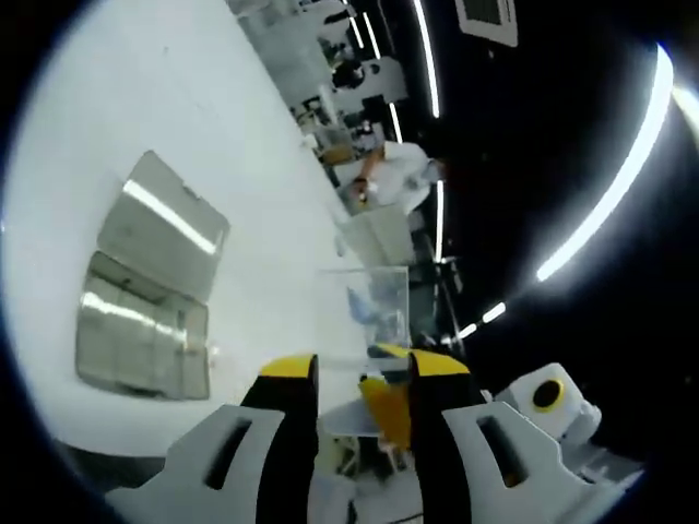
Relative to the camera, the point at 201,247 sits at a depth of 24.5 centimeters.
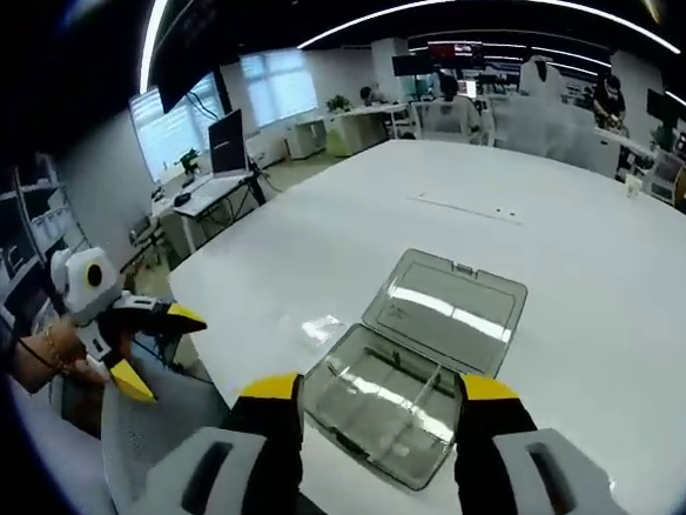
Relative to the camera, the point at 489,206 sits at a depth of 48.9 centimeters.
